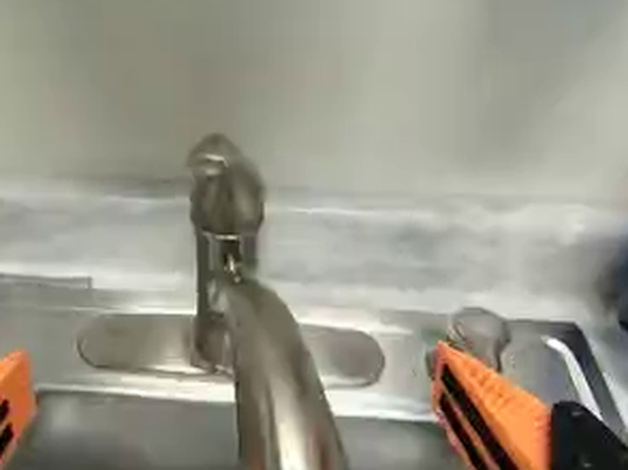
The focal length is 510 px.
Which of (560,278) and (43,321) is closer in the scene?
(43,321)

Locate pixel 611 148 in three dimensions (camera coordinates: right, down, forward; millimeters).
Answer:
(225, -66, 438)

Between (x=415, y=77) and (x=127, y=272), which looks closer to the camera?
(x=415, y=77)

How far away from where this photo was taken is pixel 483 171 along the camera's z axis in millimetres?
449

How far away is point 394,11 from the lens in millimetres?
350

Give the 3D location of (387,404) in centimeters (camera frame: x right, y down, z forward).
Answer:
(5.6, 13.7, 42.2)

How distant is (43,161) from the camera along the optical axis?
0.416 m

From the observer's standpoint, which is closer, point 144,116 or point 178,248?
point 144,116

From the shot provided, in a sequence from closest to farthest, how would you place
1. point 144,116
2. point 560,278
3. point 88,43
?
point 88,43
point 144,116
point 560,278

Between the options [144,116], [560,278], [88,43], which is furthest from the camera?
[560,278]

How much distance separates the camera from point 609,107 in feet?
1.355

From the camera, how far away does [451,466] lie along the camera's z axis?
0.452m

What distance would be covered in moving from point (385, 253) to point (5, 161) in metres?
0.346

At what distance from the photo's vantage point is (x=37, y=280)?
0.455 m

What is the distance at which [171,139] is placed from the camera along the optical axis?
0.408 m

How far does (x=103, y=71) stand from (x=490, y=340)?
0.351 m

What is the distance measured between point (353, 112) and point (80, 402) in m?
0.323

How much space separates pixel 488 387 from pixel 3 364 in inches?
5.84

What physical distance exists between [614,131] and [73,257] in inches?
18.19

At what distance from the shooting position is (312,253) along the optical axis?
467 millimetres

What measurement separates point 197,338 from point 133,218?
0.121 meters

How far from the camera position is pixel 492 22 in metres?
0.360

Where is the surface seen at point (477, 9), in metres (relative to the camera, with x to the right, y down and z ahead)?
(0.102, -0.144, 0.353)
